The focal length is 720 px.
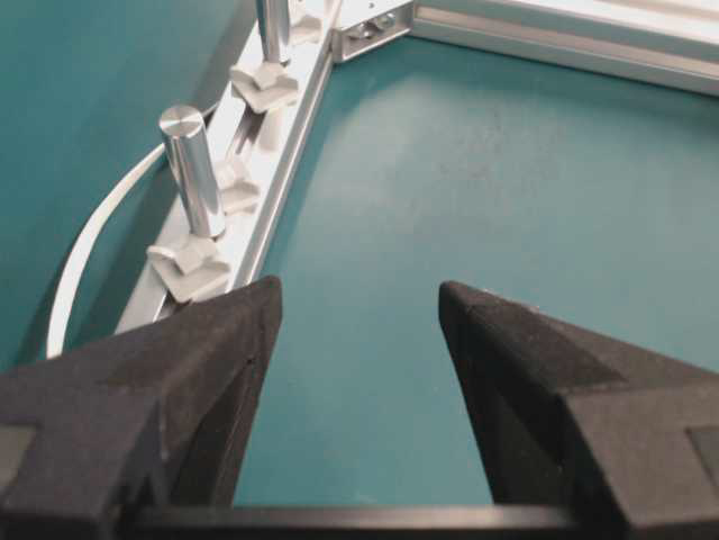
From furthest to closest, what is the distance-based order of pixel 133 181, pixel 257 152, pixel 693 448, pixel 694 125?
pixel 694 125, pixel 133 181, pixel 257 152, pixel 693 448

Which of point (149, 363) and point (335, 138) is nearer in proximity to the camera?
point (149, 363)

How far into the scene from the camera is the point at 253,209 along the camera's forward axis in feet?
0.784

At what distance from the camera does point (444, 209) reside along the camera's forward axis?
0.281 metres

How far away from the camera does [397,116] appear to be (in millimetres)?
304

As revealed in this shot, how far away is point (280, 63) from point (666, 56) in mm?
167

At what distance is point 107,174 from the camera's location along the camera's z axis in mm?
284

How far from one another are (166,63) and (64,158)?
0.064 metres

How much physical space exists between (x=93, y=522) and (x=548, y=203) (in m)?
0.235

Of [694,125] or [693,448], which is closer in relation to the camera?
[693,448]

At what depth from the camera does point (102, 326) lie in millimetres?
250

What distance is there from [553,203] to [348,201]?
81 millimetres

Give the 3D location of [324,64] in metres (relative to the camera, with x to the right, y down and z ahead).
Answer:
(-0.010, -0.084, 0.301)

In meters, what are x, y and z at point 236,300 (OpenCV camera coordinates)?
(-0.022, 0.007, 0.144)

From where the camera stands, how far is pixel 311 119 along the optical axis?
0.293m

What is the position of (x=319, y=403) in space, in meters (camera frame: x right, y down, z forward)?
(-0.009, 0.046, 0.240)

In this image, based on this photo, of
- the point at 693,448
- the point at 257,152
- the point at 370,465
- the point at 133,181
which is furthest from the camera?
the point at 133,181

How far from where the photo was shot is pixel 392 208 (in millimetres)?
281

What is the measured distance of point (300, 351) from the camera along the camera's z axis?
249 millimetres

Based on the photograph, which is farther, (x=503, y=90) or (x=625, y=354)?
(x=503, y=90)

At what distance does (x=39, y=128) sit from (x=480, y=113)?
18.5 cm

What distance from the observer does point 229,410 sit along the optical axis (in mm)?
136

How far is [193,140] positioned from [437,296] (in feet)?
0.365
